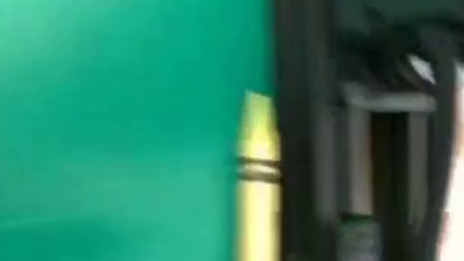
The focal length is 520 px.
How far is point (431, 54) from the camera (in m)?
0.13
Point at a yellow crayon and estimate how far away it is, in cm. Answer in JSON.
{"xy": [256, 209], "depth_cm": 16.0}
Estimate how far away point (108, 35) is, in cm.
12.3
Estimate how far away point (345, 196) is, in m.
0.16
